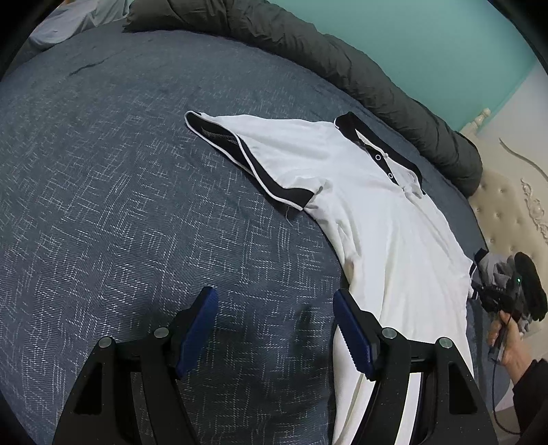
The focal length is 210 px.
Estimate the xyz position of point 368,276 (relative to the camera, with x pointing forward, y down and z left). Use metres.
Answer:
(0.182, 0.041, -0.086)

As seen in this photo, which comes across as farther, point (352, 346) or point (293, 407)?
point (293, 407)

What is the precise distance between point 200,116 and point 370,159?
0.298m

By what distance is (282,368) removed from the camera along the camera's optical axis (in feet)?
0.383

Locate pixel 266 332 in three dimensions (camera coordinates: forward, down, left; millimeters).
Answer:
(125, 65, 6)

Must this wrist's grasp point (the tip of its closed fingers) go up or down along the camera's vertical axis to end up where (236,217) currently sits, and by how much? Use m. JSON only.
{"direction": "up", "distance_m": 0.047}

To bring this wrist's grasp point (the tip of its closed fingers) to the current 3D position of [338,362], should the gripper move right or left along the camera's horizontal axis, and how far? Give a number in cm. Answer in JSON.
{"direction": "right", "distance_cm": 4.5}

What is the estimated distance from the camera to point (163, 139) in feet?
0.529

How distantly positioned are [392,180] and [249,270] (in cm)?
33.5

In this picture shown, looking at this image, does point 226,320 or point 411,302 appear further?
point 411,302

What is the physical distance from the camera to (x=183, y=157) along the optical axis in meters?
0.162

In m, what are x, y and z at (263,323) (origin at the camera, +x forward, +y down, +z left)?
(0.127, 0.059, 0.008)

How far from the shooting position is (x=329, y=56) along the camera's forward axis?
49.9 cm

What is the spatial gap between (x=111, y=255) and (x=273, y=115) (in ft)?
0.879

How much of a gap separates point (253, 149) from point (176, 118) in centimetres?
9.5

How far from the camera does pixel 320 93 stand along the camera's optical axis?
45.1 cm

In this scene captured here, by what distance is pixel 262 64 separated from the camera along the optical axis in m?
0.396

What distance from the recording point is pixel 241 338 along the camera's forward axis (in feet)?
0.381

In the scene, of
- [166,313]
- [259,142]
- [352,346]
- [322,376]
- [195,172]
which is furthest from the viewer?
[259,142]

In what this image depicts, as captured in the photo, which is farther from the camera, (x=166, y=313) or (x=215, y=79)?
(x=215, y=79)

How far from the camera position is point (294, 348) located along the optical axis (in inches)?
5.01

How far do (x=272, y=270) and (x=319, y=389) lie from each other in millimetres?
97

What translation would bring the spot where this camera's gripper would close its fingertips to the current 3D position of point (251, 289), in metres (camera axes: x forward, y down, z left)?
(0.004, 0.003, 0.016)

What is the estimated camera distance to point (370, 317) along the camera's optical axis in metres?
0.086

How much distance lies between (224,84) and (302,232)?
0.892ft

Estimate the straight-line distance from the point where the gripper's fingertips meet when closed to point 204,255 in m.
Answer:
0.051

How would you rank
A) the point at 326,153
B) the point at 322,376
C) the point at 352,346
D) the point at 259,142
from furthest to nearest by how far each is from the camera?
the point at 326,153
the point at 259,142
the point at 322,376
the point at 352,346
